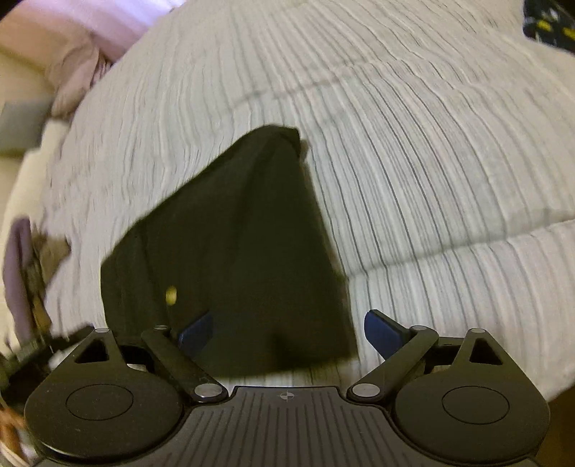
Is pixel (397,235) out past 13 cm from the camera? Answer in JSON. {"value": true}
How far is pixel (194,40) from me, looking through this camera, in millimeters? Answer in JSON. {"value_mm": 483}
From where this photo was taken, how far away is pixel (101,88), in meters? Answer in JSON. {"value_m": 0.790}
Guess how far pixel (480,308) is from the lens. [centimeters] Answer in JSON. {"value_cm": 16.9}
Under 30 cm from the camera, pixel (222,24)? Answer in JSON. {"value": false}
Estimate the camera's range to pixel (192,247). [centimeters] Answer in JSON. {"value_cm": 27.6}
